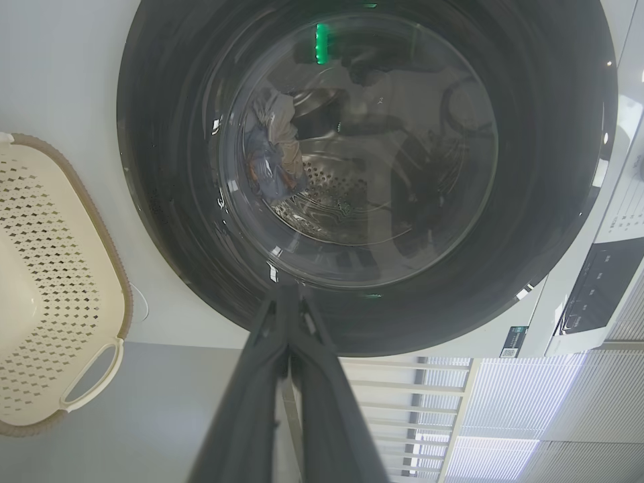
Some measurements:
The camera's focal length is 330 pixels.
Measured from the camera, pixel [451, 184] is 14.3 inches away.
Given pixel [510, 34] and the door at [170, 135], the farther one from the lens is the door at [170, 135].
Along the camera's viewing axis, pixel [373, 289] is 16.3 inches out.
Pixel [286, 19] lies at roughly 11.5 inches from the camera.
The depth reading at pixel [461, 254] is 14.8 inches.
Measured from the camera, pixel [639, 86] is 11.6 inches away.
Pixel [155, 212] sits 14.1 inches from the camera.
